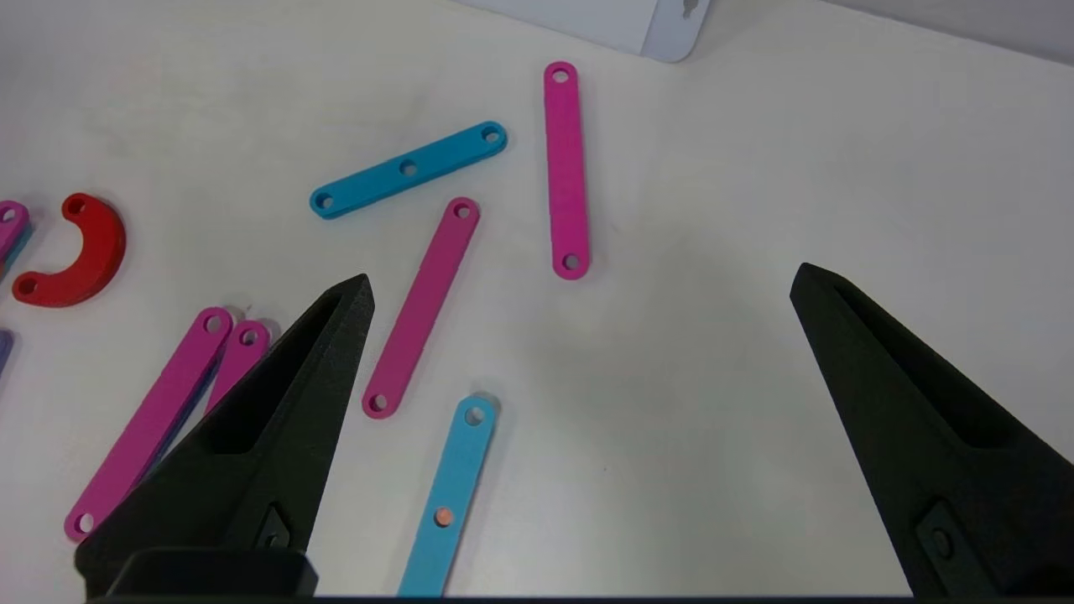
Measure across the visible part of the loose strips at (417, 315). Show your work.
Physical size: about 12.8 cm
Edges: (373, 418), (468, 199)
Apparent size = sqrt((468 - 373)^2 + (418 - 199)^2) = 239 px
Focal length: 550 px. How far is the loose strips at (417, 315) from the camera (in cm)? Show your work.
Depth = focal length * physical size / apparent size = 550 * 12.8 / 239 = 29.5 cm
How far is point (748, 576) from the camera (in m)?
0.264
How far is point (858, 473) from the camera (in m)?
0.274
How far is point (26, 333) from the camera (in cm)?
30.1
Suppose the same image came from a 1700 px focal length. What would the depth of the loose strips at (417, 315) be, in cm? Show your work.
Depth = focal length * physical size / apparent size = 1700 * 12.8 / 239 = 91.0 cm
